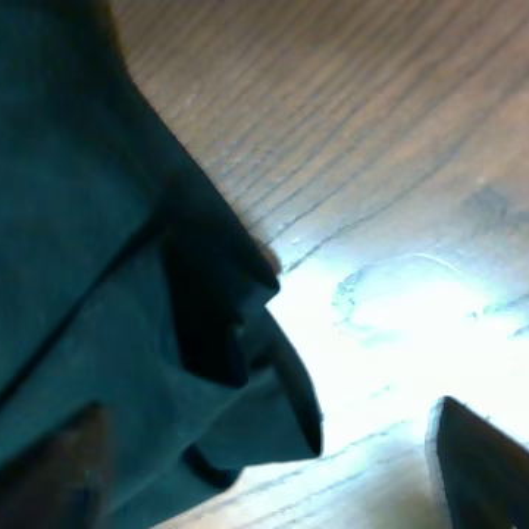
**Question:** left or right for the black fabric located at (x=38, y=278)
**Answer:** Left

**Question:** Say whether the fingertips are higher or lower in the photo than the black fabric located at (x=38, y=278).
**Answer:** Lower

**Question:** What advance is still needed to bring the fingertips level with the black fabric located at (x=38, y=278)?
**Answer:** 10.8 cm

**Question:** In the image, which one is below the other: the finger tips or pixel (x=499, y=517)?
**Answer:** Pixel (x=499, y=517)

